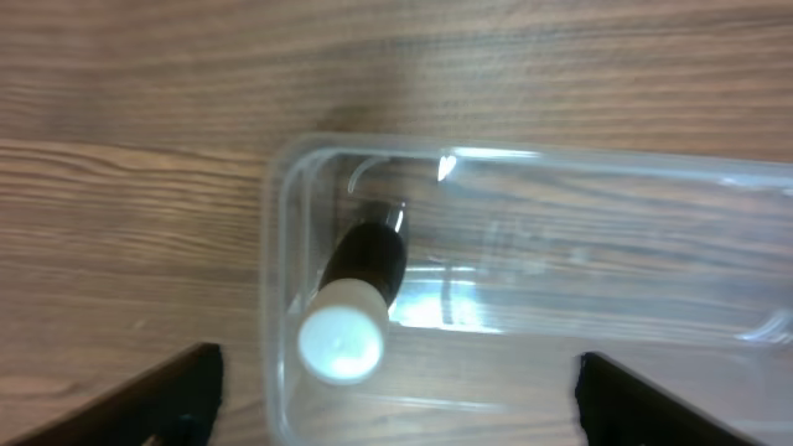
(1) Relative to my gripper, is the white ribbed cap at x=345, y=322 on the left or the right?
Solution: To bring the tool in line with the white ribbed cap at x=345, y=322, nudge it left.
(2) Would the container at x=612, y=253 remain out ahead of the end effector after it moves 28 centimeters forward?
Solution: no
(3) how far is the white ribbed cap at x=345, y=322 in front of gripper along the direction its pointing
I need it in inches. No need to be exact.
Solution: The approach depth from the fingertips to the white ribbed cap at x=345, y=322 is about 1 inch.
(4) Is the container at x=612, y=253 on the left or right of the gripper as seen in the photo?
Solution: To center on the container at x=612, y=253, the arm must translate right.
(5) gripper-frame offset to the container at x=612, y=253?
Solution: The fingertips will meet the container at x=612, y=253 after a gripper-frame move of 13.2 centimeters to the right, 5.2 centimeters down and 14.3 centimeters forward.
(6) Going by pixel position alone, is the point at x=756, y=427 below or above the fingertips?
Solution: The point at x=756, y=427 appears below the fingertips in the image.
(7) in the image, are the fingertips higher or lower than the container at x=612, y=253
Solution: In the image, the fingertips appear lower than the container at x=612, y=253.
